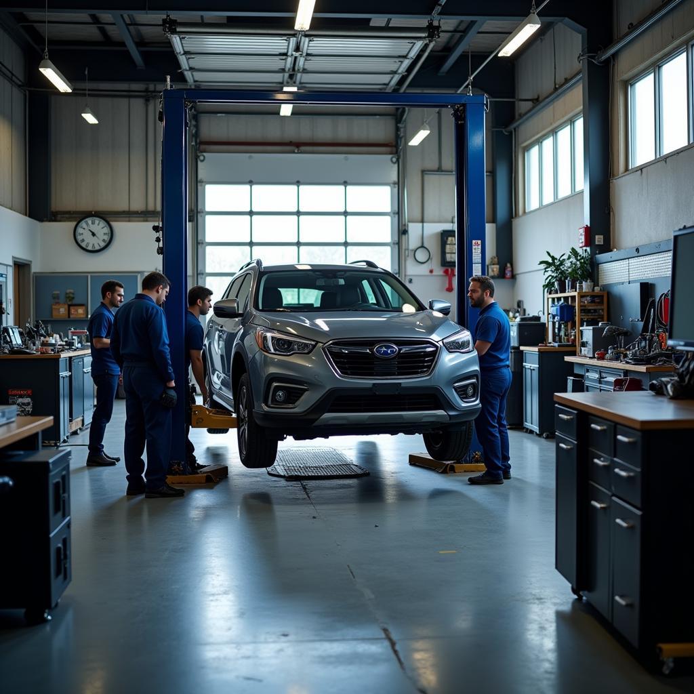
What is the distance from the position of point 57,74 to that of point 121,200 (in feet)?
17.6

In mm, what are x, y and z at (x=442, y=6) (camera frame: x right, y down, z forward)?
(1376, -4922, 11469)

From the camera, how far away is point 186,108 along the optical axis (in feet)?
22.3

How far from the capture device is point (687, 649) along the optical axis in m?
2.84

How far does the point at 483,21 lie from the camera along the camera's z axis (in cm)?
1309

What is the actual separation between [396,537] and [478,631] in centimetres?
161

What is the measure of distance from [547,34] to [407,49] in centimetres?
325

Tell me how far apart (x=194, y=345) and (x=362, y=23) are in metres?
9.78

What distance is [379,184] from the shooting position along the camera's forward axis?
17.5 m

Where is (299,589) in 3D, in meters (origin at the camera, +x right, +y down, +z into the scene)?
(-0.23, 1.19, 3.88)

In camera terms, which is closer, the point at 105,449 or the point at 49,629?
the point at 49,629

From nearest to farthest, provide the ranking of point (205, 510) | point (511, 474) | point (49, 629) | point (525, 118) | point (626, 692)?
point (626, 692) < point (49, 629) < point (205, 510) < point (511, 474) < point (525, 118)

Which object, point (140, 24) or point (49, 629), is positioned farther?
point (140, 24)

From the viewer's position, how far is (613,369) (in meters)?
8.11

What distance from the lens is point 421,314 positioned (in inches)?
247

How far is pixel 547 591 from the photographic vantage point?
3.86 meters

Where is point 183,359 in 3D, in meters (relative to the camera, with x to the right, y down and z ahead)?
(-1.39, 0.11, 6.72)

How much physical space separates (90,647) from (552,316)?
32.1ft

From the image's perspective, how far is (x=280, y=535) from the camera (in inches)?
195

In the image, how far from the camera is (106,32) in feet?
50.2

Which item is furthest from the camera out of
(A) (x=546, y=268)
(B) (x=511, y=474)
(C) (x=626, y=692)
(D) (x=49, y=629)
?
(A) (x=546, y=268)

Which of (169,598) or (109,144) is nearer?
(169,598)

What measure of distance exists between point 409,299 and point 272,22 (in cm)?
747
